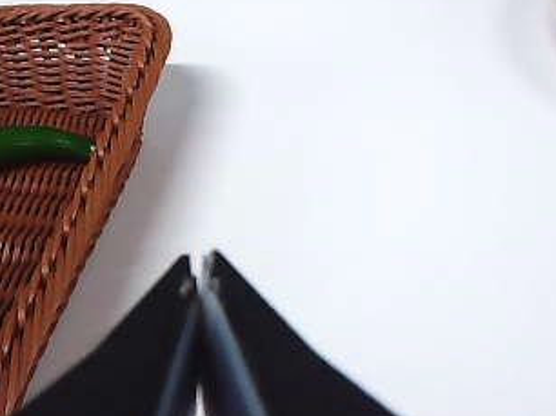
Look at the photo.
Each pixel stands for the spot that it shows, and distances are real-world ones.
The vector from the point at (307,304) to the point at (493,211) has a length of 9.6 centimeters.
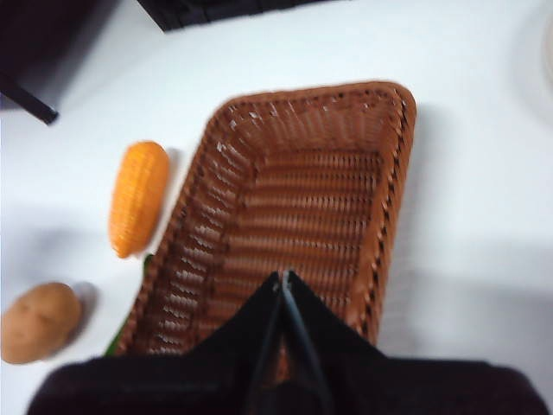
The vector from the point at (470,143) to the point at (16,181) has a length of 62.0 centimeters.
